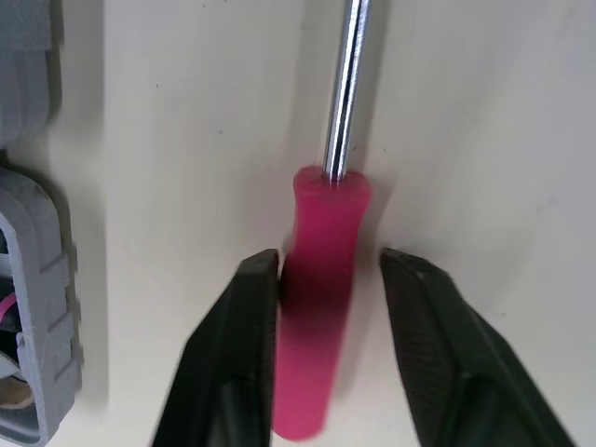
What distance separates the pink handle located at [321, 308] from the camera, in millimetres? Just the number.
94

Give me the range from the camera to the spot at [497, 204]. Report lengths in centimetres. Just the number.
9.2

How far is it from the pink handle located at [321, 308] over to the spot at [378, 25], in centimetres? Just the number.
6.8

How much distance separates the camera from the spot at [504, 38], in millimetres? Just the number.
78

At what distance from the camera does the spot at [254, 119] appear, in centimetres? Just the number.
9.4

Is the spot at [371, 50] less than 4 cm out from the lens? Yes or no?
No

